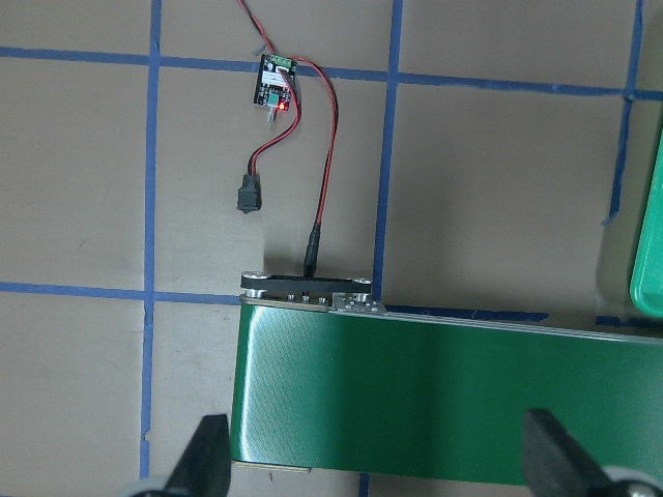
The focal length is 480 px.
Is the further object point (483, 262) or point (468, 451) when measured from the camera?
point (483, 262)

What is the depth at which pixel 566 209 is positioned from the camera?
0.51 metres

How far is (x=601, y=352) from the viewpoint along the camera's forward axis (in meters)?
0.44

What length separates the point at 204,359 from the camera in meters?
0.52

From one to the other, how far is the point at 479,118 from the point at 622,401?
30.6 centimetres

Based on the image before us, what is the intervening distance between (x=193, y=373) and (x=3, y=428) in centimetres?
21.6

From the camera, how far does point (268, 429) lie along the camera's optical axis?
441 millimetres

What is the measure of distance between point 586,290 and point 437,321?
0.19m

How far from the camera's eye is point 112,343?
0.51 m

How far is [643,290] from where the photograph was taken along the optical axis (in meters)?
0.51

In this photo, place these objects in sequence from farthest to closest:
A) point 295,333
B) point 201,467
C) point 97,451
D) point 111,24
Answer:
point 97,451, point 111,24, point 295,333, point 201,467

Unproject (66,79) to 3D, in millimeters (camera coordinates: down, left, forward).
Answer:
(-173, 270, 484)

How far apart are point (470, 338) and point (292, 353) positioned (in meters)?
0.16

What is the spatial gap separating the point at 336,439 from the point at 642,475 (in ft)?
0.96

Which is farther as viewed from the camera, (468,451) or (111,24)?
(111,24)

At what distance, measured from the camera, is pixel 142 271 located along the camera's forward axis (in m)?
0.50

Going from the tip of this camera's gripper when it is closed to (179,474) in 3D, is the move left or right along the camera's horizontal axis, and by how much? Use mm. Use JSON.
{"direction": "left", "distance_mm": 49}

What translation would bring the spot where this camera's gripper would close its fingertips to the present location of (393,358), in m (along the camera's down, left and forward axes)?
(0.042, -0.041, 0.279)

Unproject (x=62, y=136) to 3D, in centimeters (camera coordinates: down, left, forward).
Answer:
(-11.7, 27.7, 48.9)

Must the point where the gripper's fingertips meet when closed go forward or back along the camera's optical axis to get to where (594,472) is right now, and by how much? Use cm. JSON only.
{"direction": "back", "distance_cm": 5.0}

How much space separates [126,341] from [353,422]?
0.840ft

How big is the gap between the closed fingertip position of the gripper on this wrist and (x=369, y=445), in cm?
31.1

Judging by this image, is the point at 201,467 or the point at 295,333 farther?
the point at 295,333

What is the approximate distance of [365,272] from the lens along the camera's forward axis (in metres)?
0.51

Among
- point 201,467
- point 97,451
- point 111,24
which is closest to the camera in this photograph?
point 201,467

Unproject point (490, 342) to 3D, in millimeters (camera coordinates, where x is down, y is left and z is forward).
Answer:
(84, -143, 439)

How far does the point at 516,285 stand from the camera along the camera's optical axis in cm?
51.3
